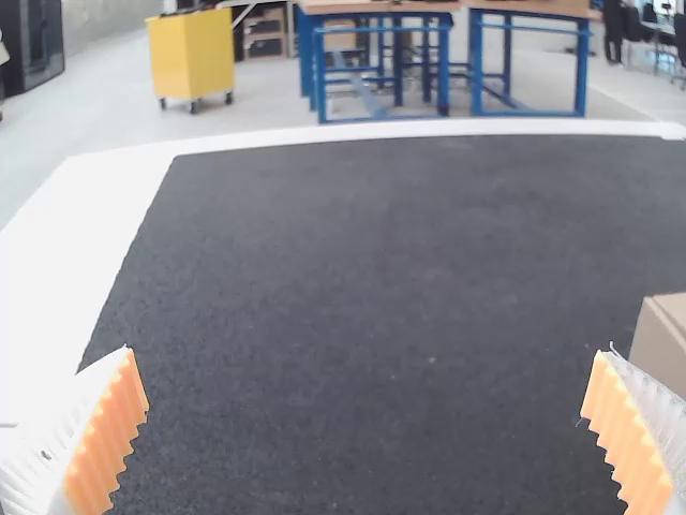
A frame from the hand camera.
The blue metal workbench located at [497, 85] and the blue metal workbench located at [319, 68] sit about 2104 millimetres from each other.
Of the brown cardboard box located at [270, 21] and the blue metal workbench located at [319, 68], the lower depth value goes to the blue metal workbench.
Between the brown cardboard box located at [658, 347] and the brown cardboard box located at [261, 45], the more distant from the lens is the brown cardboard box located at [261, 45].
